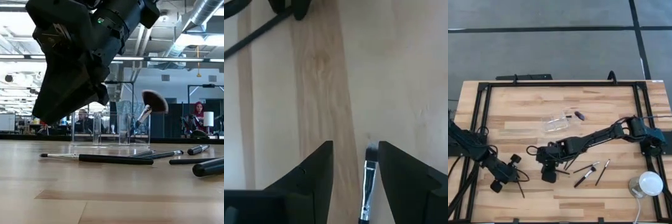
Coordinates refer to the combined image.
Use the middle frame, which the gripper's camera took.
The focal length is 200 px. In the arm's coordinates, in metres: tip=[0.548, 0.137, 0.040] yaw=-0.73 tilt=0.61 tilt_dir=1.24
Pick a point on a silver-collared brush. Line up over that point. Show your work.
Silver-collared brush: pixel (370, 177)
Where the gripper would land: (365, 148)
Offset right in the picture ≈ 0.002 m
Offset up in the picture ≈ -0.021 m
Picture right, in the arm's axes = (cos(yaw), sin(yaw)) = (cos(-0.73), sin(-0.73)) = (0.745, -0.667)
Picture up, in the arm's axes = (-sin(yaw), cos(yaw)) = (0.667, 0.745)
Move = offset right · picture right + offset up · picture up = 0.002 · (0.745, -0.667) + (-0.021) · (0.667, 0.745) = (-0.013, -0.017) m
New position = tip + move = (0.548, 0.137) + (-0.013, -0.017) = (0.535, 0.120) m
Length of the move = √((-0.013)² + (-0.017)²) = 0.021 m
Already lined up (within 0.02 m)? 0.021 ≥ 0.02, so no
